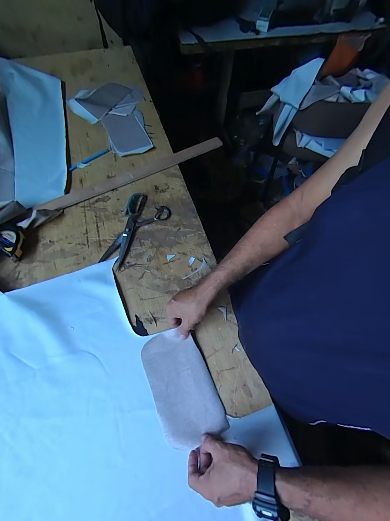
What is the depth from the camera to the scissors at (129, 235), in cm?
63.1
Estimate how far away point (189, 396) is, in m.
0.47
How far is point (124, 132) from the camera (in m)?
0.80
